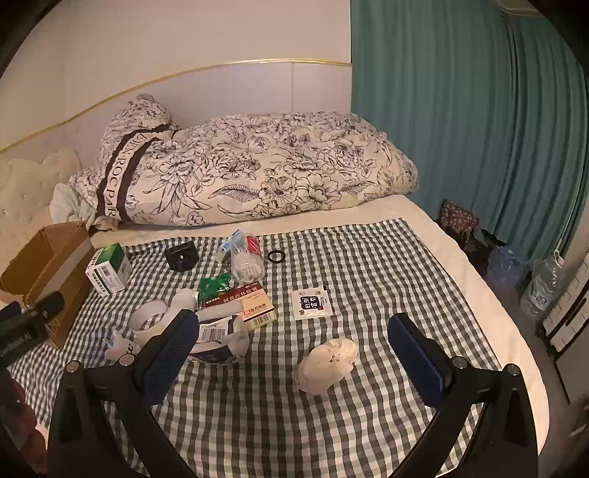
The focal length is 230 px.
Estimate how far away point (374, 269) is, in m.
0.443
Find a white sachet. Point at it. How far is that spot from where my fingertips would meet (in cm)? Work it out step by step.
Where the fingertips would meet: at (296, 309), depth ~ 12.9 cm
White sachet: at (312, 303), depth ~ 37.7 cm
Ahead = object depth - fingertip depth = 37.7 - 12.9 = 24.8 cm
Right of the fingertips ~ 2.9 cm
Down from the fingertips ~ 6.0 cm
Total distance = sqrt(ahead**2 + right**2 + down**2) = sqrt(24.8**2 + 2.9**2 + 6.0**2) = 25.7 cm
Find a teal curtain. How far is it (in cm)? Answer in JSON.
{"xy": [460, 121], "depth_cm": 114.1}
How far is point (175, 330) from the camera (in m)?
0.081
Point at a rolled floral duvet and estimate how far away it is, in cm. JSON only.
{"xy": [258, 173], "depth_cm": 59.9}
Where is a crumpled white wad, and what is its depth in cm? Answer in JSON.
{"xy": [326, 364], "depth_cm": 25.5}
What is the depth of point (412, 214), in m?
0.629
